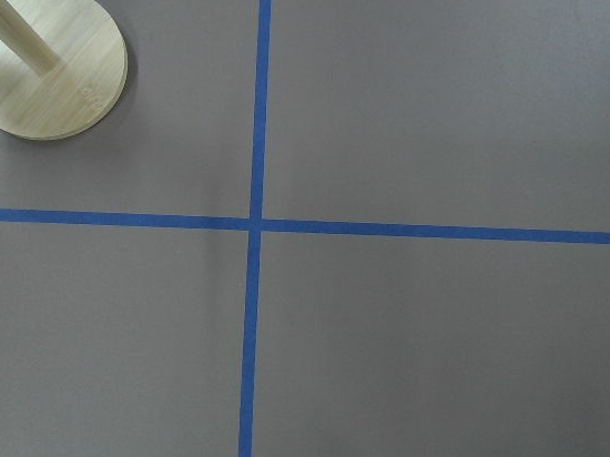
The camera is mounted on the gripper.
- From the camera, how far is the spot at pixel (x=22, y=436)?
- 39.1cm
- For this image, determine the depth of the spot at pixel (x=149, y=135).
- 42.3cm
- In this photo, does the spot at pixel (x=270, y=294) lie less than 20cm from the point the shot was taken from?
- no
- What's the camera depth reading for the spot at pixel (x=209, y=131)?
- 42.6cm
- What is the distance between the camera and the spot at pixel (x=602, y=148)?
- 44.2cm
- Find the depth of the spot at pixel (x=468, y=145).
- 43.6cm
